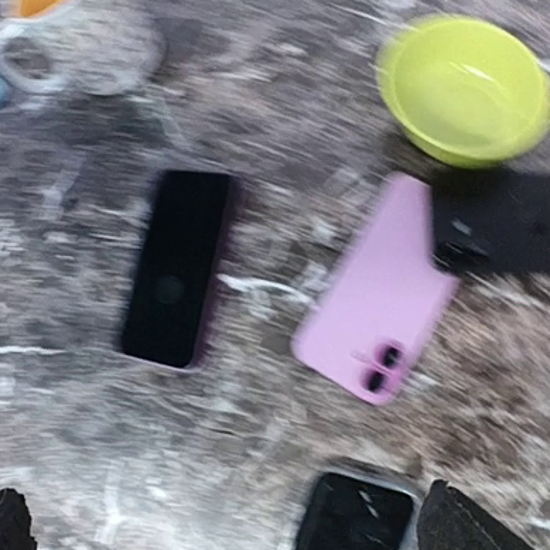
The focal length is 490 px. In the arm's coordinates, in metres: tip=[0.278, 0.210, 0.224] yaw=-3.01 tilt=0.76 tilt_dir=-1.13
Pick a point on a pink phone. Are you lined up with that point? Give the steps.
Pink phone: at (369, 328)
Going straight down, the gripper lands at: (323, 443)
Error right in the image ≈ 0.033 m
Error up in the image ≈ 0.071 m
Image right, in the arm's axes = (cos(yaw), sin(yaw)) = (cos(-3.01), sin(-3.01)) = (-0.991, -0.131)
Image up, in the arm's axes = (-sin(yaw), cos(yaw)) = (0.131, -0.991)
Move = error right × image right + error up × image up = 0.033 × (-0.991, -0.131) + 0.071 × (0.131, -0.991) = (-0.023, -0.075) m
Goal = tip + move = (0.278, 0.210) + (-0.023, -0.075) = (0.255, 0.135) m
Length of the move = √((-0.023)² + (-0.075)²) = 0.078 m
Lined up (within 0.02 m)? 0.078 ≥ 0.02, so no
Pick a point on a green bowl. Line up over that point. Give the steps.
Green bowl: at (467, 91)
Going straight down, the gripper lands at: (323, 443)
Error right in the image ≈ 0.124 m
Error up in the image ≈ 0.235 m
Image right, in the arm's axes = (cos(yaw), sin(yaw)) = (cos(-3.01), sin(-3.01)) = (-0.991, -0.131)
Image up, in the arm's axes = (-sin(yaw), cos(yaw)) = (0.131, -0.991)
Move = error right × image right + error up × image up = 0.124 × (-0.991, -0.131) + 0.235 × (0.131, -0.991) = (-0.092, -0.249) m
Goal = tip + move = (0.278, 0.210) + (-0.092, -0.249) = (0.186, -0.039) m
Length of the move = √((-0.092)² + (-0.249)²) = 0.265 m
Already lined up (within 0.02 m)? 0.265 ≥ 0.02, so no
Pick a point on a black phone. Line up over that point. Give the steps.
Black phone: at (192, 204)
Going straight down, the gripper lands at: (323, 443)
Error right in the image ≈ -0.087 m
Error up in the image ≈ 0.171 m
Image right, in the arm's axes = (cos(yaw), sin(yaw)) = (cos(-3.01), sin(-3.01)) = (-0.991, -0.131)
Image up, in the arm's axes = (-sin(yaw), cos(yaw)) = (0.131, -0.991)
Move = error right × image right + error up × image up = -0.087 × (-0.991, -0.131) + 0.171 × (0.131, -0.991) = (0.109, -0.158) m
Goal = tip + move = (0.278, 0.210) + (0.109, -0.158) = (0.387, 0.052) m
Length of the move = √(0.109² + (-0.158)²) = 0.192 m
Already lined up (within 0.02 m)? 0.192 ≥ 0.02, so no
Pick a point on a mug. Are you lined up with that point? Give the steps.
Mug: at (71, 3)
Going straight down, the gripper lands at: (323, 443)
Error right in the image ≈ -0.146 m
Error up in the image ≈ 0.299 m
Image right, in the arm's axes = (cos(yaw), sin(yaw)) = (cos(-3.01), sin(-3.01)) = (-0.991, -0.131)
Image up, in the arm's axes = (-sin(yaw), cos(yaw)) = (0.131, -0.991)
Move = error right × image right + error up × image up = -0.146 × (-0.991, -0.131) + 0.299 × (0.131, -0.991) = (0.184, -0.277) m
Goal = tip + move = (0.278, 0.210) + (0.184, -0.277) = (0.462, -0.067) m
Length of the move = √(0.184² + (-0.277)²) = 0.333 m
Lined up (within 0.02 m)? 0.333 ≥ 0.02, so no
